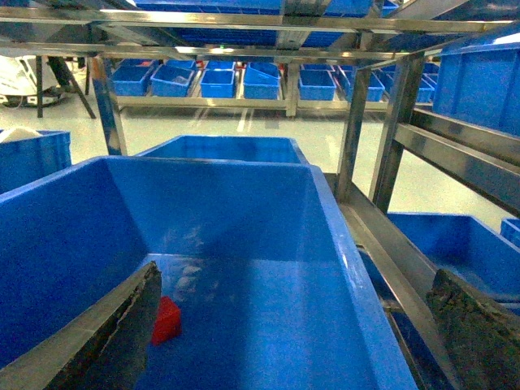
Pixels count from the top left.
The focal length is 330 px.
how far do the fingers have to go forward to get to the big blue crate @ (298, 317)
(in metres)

0.224

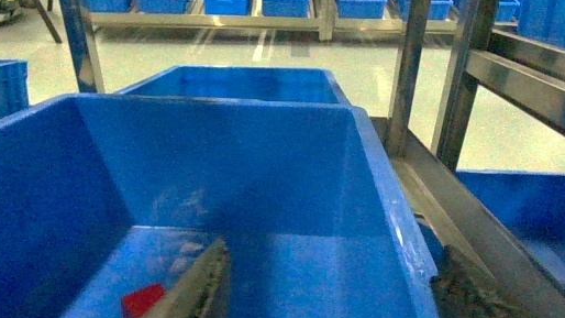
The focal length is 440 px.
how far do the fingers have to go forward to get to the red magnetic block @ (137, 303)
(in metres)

0.189

